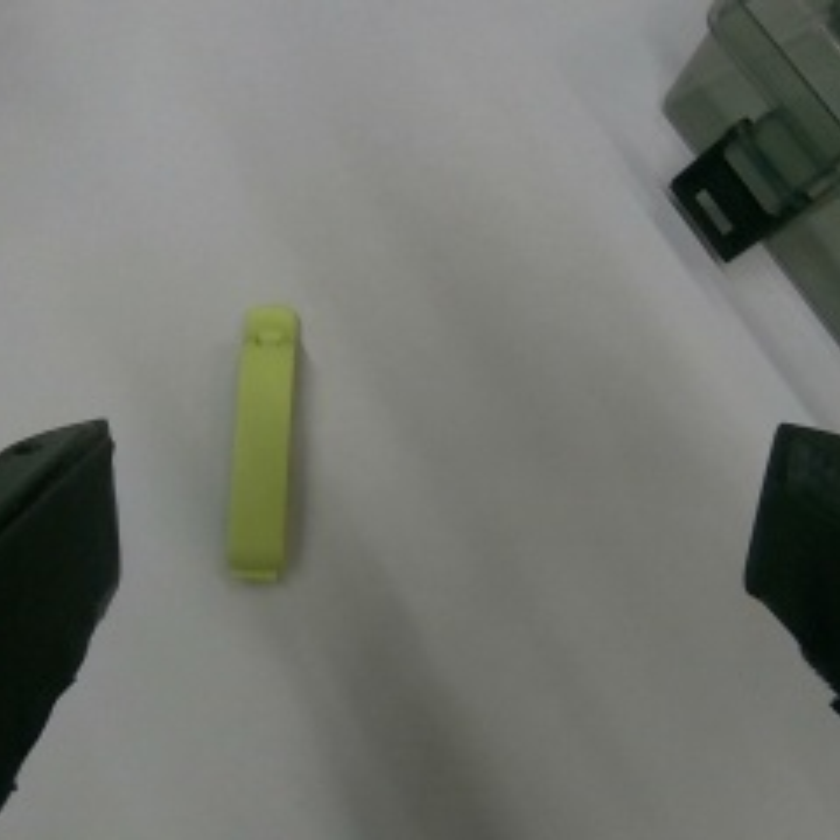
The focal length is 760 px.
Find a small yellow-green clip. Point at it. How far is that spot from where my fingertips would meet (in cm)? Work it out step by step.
Where the fingertips would meet: pixel (416, 463), depth ≈ 11.2 cm
Small yellow-green clip: pixel (264, 439), depth ≈ 17.6 cm
Forward = object depth - fingertip depth = 17.6 - 11.2 = 6.4 cm
Right of the fingertips ≈ -3.0 cm
Down from the fingertips ≈ -0.2 cm
Distance = √(forward² + right² + down²) = √(6.4² + (-3.0)² + (-0.2)²) = 7.1 cm
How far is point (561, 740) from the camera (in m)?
0.174
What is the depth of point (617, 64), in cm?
21.9
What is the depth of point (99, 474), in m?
0.086
